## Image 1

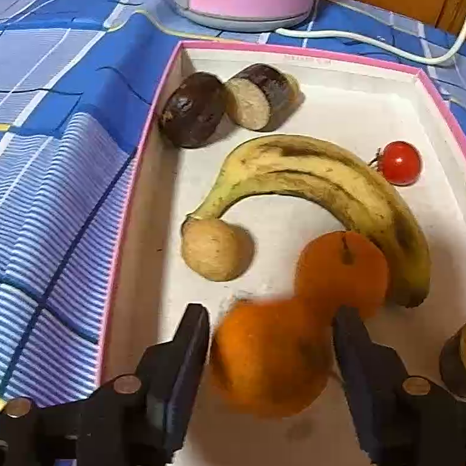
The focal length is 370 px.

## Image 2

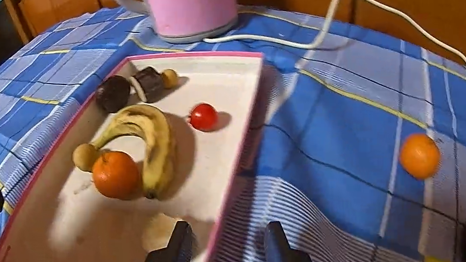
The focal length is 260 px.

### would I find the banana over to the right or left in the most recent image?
Left

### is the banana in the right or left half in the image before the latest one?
Right

